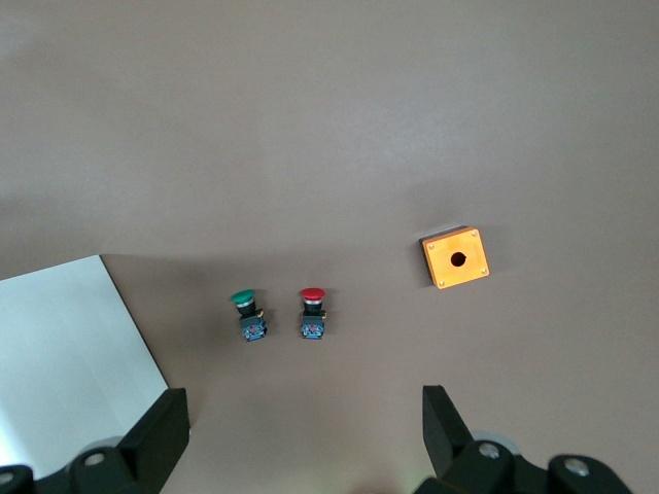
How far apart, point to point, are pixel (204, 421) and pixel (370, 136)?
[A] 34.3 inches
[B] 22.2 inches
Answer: B
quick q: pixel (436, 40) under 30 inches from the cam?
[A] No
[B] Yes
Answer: B
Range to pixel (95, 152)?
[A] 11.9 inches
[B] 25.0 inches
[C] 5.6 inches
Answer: B
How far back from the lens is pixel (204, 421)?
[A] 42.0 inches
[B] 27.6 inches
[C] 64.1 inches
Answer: B
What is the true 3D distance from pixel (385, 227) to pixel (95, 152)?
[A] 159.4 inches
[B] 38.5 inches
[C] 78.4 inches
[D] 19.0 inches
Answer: D
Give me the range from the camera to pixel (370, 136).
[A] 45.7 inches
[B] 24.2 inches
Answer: B
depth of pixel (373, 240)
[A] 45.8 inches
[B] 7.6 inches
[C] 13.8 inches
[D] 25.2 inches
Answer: D
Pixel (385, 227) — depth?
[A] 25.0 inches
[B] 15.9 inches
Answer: A
